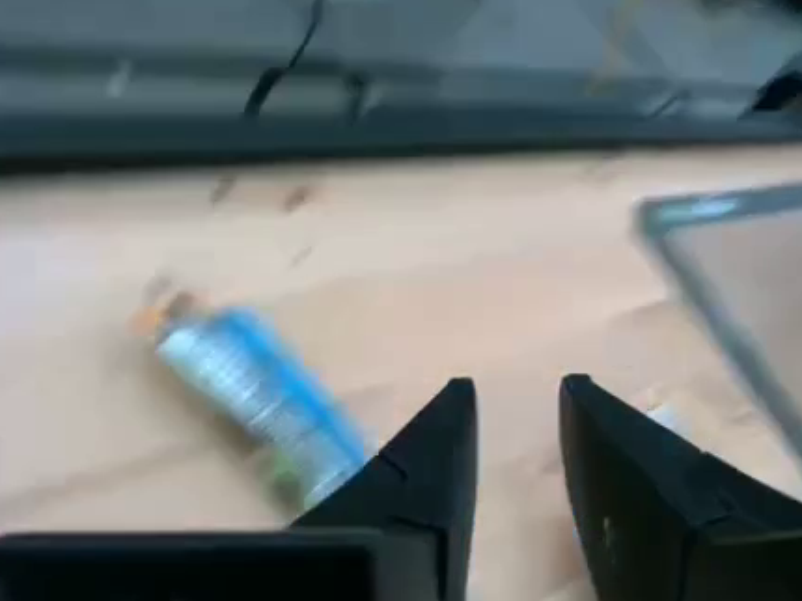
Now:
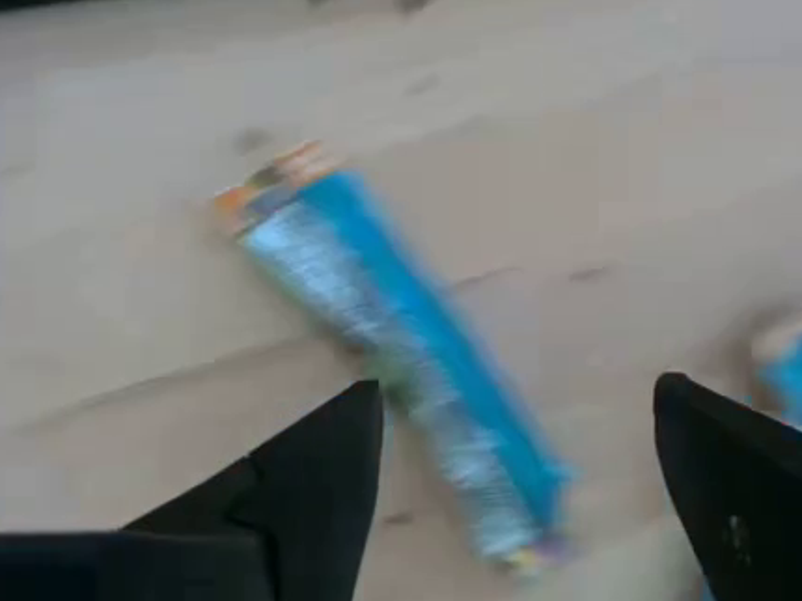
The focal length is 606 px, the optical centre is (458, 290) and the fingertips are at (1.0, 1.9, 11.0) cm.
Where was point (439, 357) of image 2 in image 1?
[327, 434]
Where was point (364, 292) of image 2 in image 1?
[262, 384]
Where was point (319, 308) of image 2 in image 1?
[225, 403]
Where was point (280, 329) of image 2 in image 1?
[178, 436]
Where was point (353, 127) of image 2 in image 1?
[249, 277]
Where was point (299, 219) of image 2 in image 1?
[207, 330]
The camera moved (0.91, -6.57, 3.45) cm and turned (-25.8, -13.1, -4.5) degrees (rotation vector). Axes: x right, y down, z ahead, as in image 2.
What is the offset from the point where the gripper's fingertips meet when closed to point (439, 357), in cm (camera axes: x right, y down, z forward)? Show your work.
In image 1: (327, 434)
Lens distortion: small
Corrected for the turn = (327, 434) rotated by (25.8, 13.1, 4.5) degrees = (470, 150)
Parallax in y = 150 - 357 = -207 px
Pixels from centre = 150 - 290 = -140 px
Depth = (focal length * move down - pixels from centre * move ahead) / parallax = (606 * (-6.57) - (-140) * 3.45) / (-207) = (-3981.42 - (-483)) / (-207) = -3498.42 / (-207) = 16.9 cm
Right of the camera = (x - centre x) * depth / focal length = (439 - 458) * 16.9 / 606 = -0.5 cm
Down from the camera = (y - centre y) * depth / focal length = (357 - 290) * 16.9 / 606 = 1.9 cm
Offset = (right, down, depth) - fingertips = (-0.5, 1.9, 16.9) - (1.0, 1.9, 11.0) = (-1.5, 0.0, 5.9) cm
Is that point where the fingertips would close? no
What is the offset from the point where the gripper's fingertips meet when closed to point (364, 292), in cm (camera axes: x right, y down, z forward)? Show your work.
In image 1: (262, 384)
Lens distortion: small
Corrected for the turn = (262, 384) rotated by (25.8, 13.1, 4.5) degrees = (409, 96)
Parallax in y = 96 - 292 = -196 px
Pixels from centre = 96 - 290 = -194 px
Depth = (focal length * move down - pixels from centre * move ahead) / parallax = (606 * (-6.57) - (-194) * 3.45) / (-196) = (-3981.42 - (-669.3)) / (-196) = -3312.12 / (-196) = 16.9 cm
Right of the camera = (x - centre x) * depth / focal length = (364 - 458) * 16.9 / 606 = -2.6 cm
Down from the camera = (y - centre y) * depth / focal length = (292 - 290) * 16.9 / 606 = 0.1 cm
Offset = (right, down, depth) - fingertips = (-2.6, 0.1, 16.9) - (1.0, 1.9, 11.0) = (-3.6, -1.8, 5.9) cm
Is that point where the fingertips would close? no
